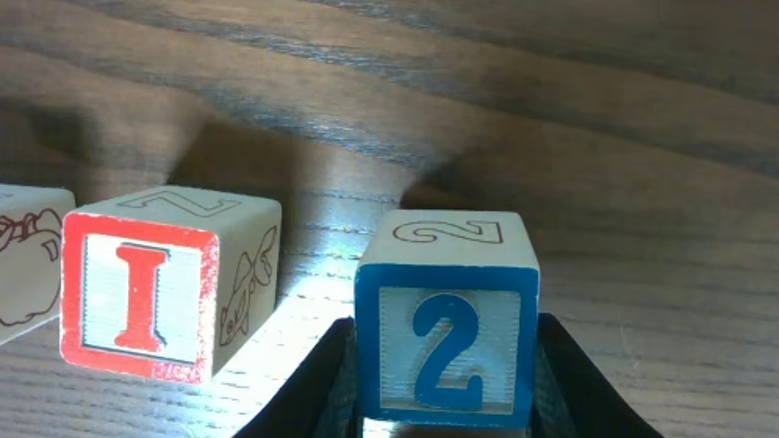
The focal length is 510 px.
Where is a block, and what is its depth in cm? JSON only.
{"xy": [168, 246], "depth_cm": 8.9}
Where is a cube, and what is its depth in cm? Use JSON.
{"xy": [0, 219], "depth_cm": 10.2}
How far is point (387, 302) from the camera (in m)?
0.079
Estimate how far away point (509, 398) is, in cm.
8.1
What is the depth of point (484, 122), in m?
0.112
